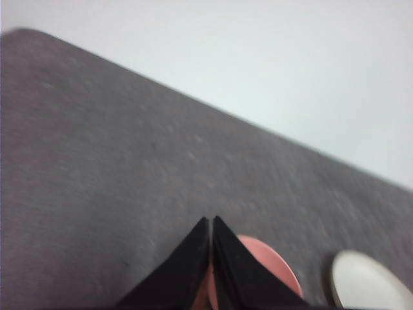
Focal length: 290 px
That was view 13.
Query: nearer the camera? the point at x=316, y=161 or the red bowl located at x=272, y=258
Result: The red bowl located at x=272, y=258.
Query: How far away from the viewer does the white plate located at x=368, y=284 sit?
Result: Around 51.3 centimeters.
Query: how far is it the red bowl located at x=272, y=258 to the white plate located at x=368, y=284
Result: Around 24.6 centimeters.
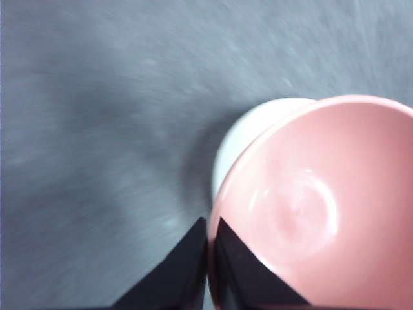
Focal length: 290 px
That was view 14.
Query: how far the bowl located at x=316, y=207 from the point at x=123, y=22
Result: Around 28.5 centimeters.
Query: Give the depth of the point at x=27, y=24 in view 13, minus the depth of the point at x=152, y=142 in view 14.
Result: 35.1 centimeters.
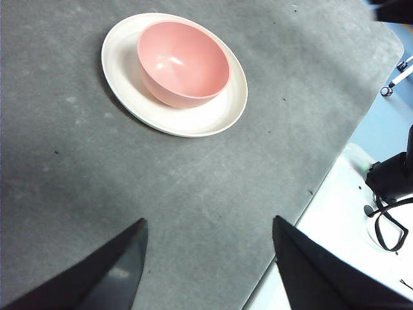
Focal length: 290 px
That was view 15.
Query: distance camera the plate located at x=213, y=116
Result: Around 40.2 centimeters.
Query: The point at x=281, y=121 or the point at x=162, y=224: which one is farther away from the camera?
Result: The point at x=281, y=121.
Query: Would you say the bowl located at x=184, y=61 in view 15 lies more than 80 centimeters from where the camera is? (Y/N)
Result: N.
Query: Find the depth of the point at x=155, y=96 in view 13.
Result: Around 67.5 centimeters.
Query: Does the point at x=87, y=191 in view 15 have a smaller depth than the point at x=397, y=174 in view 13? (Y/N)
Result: Y.
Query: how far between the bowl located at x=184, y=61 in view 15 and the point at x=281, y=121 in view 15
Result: Around 17.5 centimeters.
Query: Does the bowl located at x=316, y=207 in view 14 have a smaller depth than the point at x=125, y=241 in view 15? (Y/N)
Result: N.
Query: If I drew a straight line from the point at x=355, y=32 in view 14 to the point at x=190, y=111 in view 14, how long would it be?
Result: Around 26.9 centimeters.
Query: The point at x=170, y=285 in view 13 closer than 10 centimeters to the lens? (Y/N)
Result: Y.
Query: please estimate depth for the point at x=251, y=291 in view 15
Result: Around 32.8 centimeters.
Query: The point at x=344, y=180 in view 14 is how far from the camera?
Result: Around 16.2 centimeters.
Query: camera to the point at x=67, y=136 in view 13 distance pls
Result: Around 44.7 centimeters.
